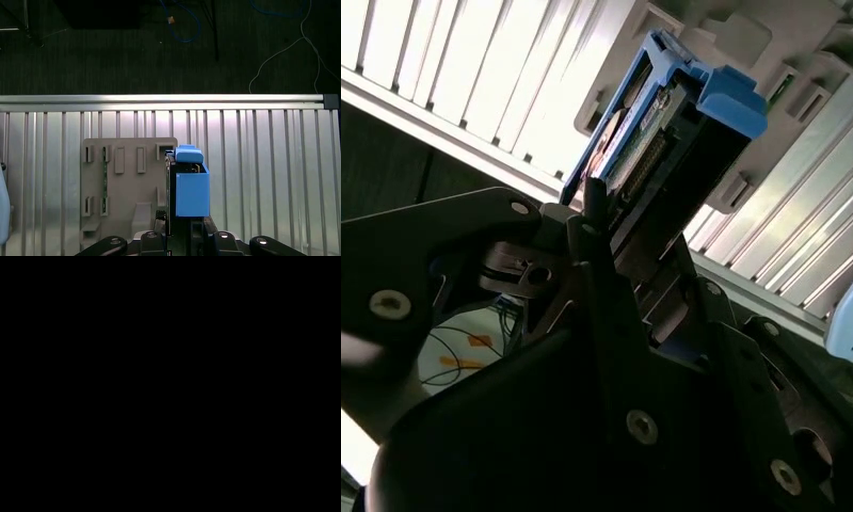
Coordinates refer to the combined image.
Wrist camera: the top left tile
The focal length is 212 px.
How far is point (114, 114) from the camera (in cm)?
47.1
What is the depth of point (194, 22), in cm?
133.1
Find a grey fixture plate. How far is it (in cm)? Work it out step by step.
Position in the image: (122, 186)
Endpoints: (128, 138), (128, 237)
Size in the image = 237 − 138 = 99 px
Real size ≈ 21.5 cm
Distance from the camera = focal length × real size / size in the image = 212 × 21.5 / 99 = 46.0 cm
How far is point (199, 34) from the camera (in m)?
1.33
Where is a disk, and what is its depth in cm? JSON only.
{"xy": [189, 184], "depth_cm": 11.9}
